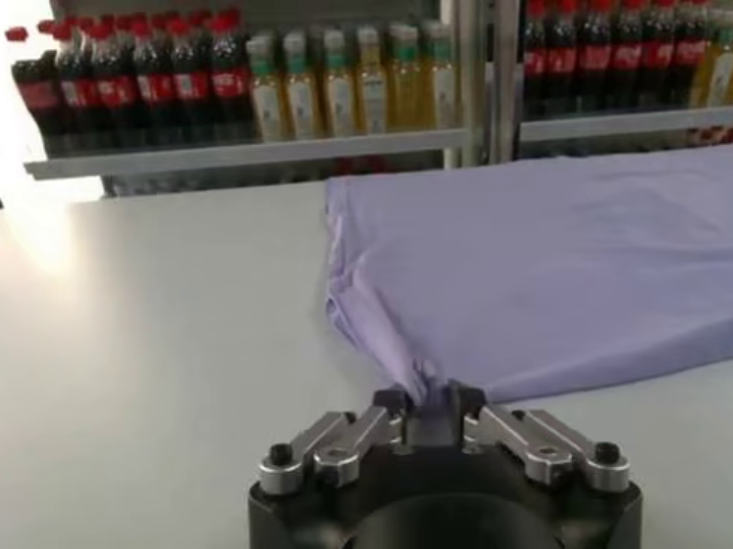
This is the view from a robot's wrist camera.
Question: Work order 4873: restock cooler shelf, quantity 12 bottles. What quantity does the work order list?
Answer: The work order lists a quantity of 12 bottles.

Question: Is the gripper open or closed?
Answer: The gripper is nearly closed, pinching the edge of the fabric.

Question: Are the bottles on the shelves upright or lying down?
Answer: The bottles on the shelves are standing upright.

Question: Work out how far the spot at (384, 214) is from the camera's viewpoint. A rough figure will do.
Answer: about 45 cm

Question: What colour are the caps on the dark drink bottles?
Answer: Red

